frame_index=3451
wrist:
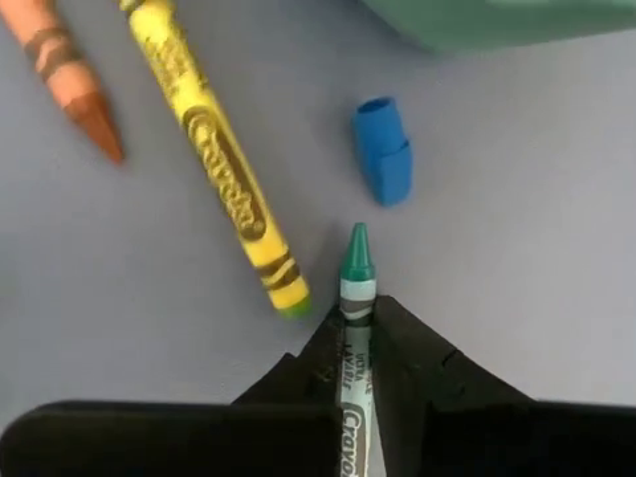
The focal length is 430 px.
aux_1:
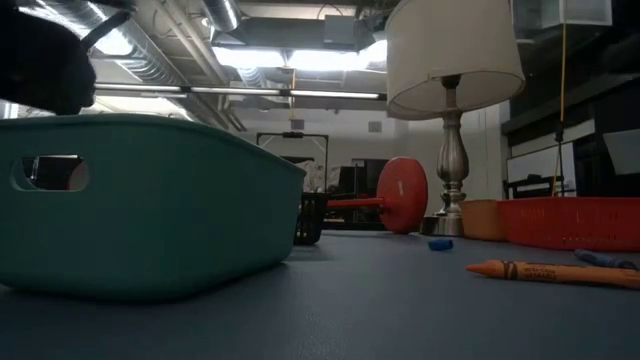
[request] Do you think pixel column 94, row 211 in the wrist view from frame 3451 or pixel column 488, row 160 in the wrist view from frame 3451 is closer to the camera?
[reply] pixel column 94, row 211 in the wrist view from frame 3451
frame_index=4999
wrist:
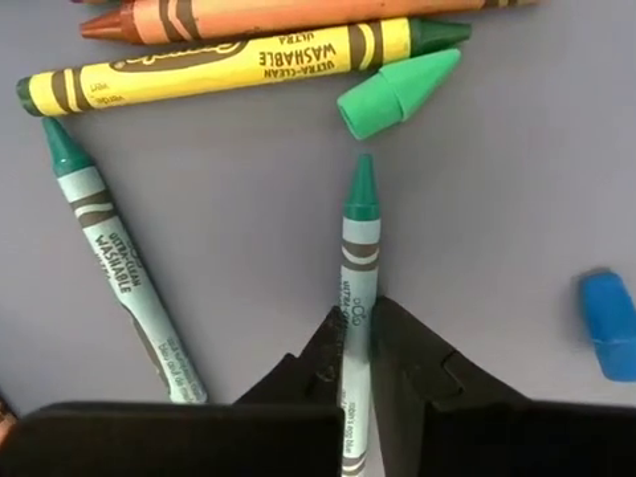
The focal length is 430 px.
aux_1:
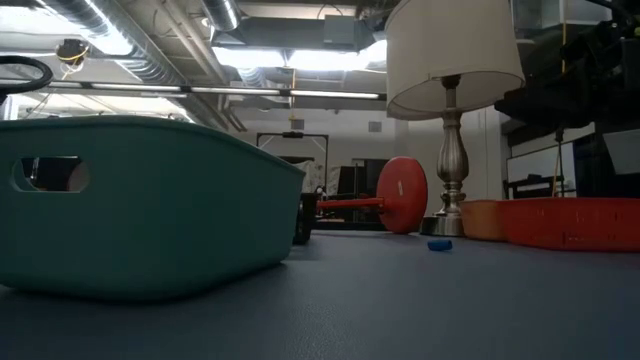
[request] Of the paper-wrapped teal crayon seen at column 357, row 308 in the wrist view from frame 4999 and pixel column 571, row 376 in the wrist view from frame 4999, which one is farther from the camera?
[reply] pixel column 571, row 376 in the wrist view from frame 4999
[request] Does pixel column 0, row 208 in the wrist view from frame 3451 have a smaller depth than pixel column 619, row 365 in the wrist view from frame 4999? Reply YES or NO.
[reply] YES
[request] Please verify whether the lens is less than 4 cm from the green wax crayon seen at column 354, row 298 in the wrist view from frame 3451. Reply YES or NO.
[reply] NO
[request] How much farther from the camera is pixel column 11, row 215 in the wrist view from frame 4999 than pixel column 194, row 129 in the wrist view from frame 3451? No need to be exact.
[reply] 3 cm
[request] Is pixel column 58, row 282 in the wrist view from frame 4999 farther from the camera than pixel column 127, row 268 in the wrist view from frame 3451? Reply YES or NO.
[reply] YES
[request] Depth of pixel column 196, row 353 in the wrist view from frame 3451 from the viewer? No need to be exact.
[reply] 10 cm
